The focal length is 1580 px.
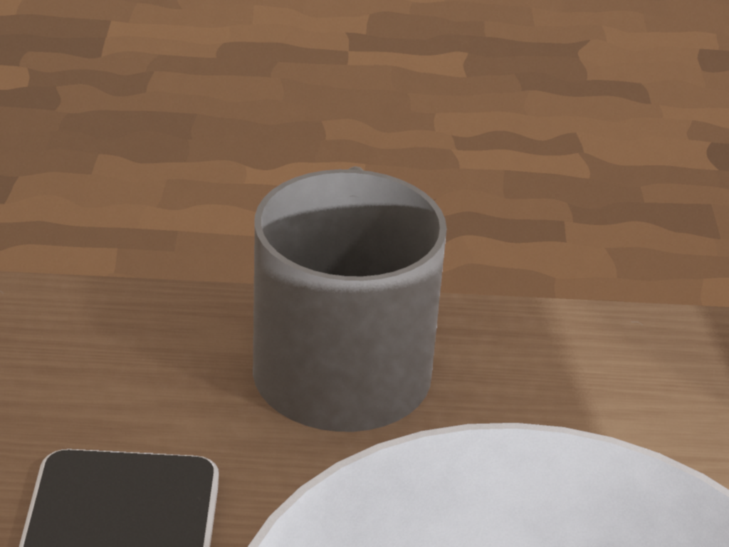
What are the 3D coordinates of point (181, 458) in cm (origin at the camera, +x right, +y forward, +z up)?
(-8.1, 69.9, -8.2)

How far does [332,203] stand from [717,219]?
4.482ft

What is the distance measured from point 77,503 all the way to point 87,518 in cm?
1.1

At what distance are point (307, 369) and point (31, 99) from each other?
1.559 m

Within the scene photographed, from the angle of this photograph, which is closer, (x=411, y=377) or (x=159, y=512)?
(x=159, y=512)

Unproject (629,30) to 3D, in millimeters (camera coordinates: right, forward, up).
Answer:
(407, 2430, 372)

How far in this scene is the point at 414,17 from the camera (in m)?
2.430

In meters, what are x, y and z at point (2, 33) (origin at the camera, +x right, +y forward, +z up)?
(-0.532, 2.325, 0.353)

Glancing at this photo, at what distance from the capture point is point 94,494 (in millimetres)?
679

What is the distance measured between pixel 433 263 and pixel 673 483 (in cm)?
17.7

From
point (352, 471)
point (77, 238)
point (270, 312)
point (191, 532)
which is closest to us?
point (352, 471)

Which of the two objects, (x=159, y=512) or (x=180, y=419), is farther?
(x=180, y=419)

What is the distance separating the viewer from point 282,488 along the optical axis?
2.292 ft

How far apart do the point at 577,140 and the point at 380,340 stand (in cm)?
151.1

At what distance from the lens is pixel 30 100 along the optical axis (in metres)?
2.180

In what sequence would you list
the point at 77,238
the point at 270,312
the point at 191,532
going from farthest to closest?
1. the point at 77,238
2. the point at 270,312
3. the point at 191,532

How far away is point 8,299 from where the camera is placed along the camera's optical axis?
2.608ft

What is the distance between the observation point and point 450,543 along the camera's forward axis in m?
0.598

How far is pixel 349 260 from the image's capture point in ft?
2.541

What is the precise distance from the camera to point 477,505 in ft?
1.930

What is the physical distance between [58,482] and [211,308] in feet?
0.481

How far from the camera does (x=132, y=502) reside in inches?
26.62

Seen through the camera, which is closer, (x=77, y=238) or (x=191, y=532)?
(x=191, y=532)
